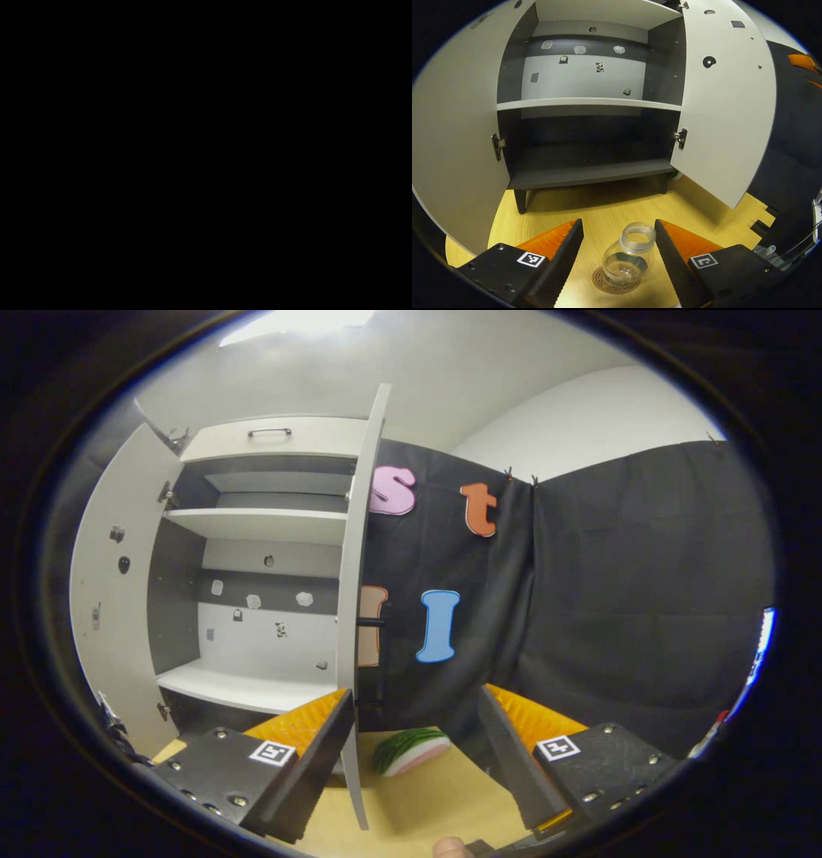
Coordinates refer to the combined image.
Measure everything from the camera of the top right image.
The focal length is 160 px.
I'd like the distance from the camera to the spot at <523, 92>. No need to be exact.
0.43 m
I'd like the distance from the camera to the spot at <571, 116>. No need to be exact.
0.52 m
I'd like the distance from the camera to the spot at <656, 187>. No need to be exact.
0.50 m
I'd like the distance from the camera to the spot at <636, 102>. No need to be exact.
0.32 m
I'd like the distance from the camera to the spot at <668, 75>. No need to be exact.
0.42 m
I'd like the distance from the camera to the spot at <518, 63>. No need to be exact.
0.31 m
